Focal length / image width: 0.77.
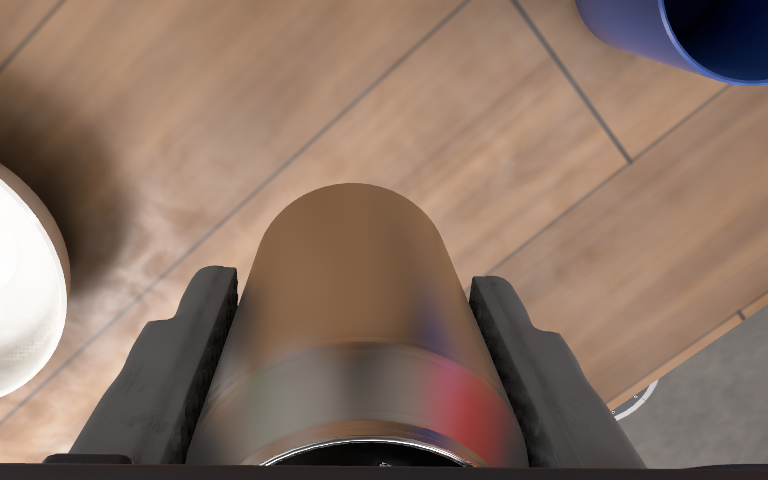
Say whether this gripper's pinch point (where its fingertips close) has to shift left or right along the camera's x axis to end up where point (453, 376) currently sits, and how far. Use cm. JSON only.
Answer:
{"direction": "right", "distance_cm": 1.9}

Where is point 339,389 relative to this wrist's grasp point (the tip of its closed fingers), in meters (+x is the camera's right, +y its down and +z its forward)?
(0.001, 0.005, -0.073)

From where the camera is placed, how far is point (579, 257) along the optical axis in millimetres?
361

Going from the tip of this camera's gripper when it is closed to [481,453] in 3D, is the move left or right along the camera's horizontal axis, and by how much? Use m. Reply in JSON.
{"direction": "right", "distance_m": 0.023}

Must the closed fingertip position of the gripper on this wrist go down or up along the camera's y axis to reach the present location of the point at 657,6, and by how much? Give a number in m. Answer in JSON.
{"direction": "up", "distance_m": 0.101}

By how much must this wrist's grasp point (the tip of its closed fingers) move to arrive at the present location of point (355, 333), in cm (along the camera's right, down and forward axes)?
(0.3, -0.2, -6.4)

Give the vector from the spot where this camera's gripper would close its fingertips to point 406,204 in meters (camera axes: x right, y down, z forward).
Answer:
(0.015, -0.028, 0.013)

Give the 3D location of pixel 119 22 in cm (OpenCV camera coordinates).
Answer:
(-13.2, -10.8, 29.8)

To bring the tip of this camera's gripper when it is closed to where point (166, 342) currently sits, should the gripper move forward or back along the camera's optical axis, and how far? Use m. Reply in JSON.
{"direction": "back", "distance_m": 0.044}

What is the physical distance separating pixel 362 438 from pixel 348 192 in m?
0.10

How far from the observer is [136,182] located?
1.076 ft

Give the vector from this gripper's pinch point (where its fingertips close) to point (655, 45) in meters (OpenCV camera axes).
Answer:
(0.116, -0.095, 0.075)

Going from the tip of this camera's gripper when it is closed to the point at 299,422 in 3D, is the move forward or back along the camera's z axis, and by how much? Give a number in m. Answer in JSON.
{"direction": "back", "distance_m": 0.075}

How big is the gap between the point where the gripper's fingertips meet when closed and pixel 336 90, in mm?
182

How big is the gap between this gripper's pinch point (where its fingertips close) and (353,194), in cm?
3.1

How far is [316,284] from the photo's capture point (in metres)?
0.12

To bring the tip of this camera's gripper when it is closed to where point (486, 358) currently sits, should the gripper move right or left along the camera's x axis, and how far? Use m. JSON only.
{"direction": "right", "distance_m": 0.028}

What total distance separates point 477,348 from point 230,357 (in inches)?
1.82

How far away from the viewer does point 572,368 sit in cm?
12.1

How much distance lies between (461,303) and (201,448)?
6.1 centimetres
